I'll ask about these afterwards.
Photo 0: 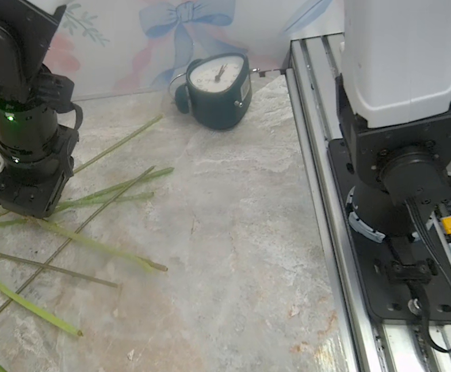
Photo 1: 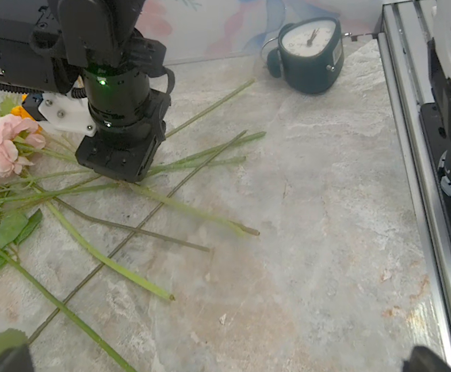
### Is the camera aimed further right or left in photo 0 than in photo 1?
right

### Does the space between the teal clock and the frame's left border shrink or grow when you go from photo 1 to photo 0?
shrink

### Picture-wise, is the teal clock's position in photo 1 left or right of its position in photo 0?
right

